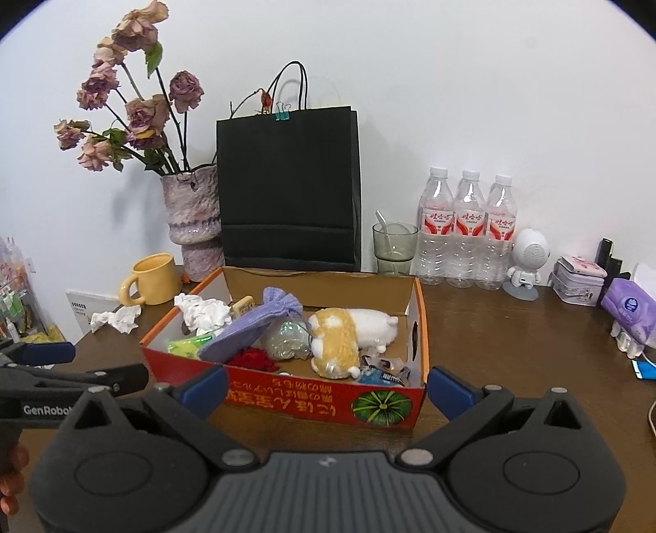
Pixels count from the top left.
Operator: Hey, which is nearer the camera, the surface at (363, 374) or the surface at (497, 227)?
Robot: The surface at (363, 374).
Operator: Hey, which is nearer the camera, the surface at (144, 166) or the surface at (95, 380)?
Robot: The surface at (95, 380).
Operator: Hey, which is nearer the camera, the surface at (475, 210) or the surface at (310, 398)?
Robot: The surface at (310, 398).
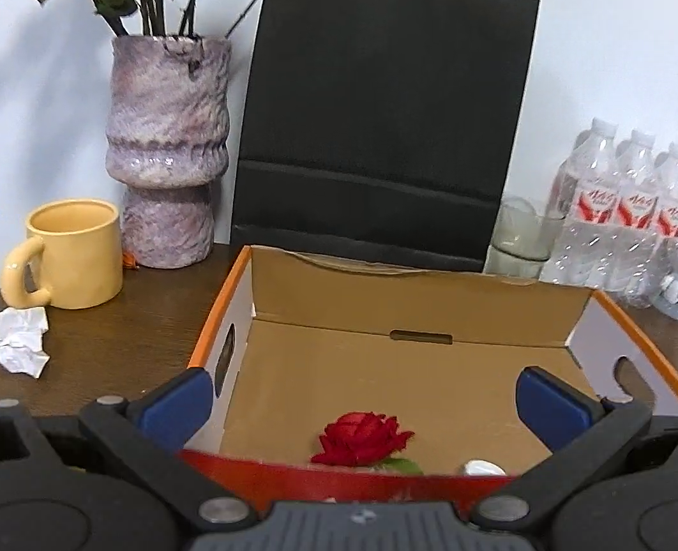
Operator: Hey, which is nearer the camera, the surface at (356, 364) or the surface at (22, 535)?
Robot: The surface at (22, 535).
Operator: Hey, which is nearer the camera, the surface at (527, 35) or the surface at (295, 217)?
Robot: The surface at (527, 35).
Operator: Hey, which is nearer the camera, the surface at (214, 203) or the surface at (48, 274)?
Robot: The surface at (48, 274).
